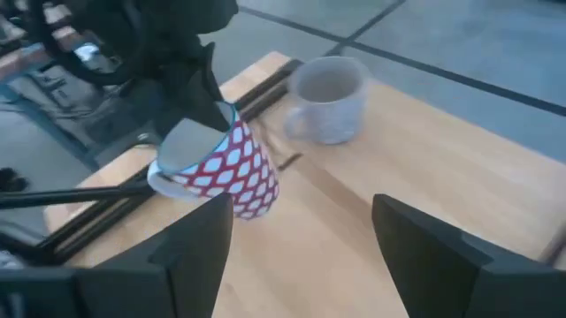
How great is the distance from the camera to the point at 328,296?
0.424 metres

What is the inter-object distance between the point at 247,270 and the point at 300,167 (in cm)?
22.3

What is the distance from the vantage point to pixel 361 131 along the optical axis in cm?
43.7

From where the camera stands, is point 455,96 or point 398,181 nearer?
point 398,181

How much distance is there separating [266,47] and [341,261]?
2273 millimetres

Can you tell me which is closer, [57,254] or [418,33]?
[57,254]

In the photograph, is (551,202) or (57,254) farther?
(57,254)

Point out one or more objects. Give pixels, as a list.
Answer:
- grey handled mug (328, 96)

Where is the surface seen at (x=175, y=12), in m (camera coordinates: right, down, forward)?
(-0.079, -0.110, 0.212)

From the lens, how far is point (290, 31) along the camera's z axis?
2.495 metres

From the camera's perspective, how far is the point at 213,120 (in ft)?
0.876

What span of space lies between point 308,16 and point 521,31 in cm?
159.3

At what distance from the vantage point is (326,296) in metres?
0.424

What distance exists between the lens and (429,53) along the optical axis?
196.4cm

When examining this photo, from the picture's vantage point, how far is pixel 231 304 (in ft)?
1.453

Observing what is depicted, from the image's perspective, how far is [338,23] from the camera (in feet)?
7.872

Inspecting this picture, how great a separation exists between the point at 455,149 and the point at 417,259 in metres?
0.365

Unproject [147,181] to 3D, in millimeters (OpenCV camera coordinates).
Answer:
(-295, 47, 622)
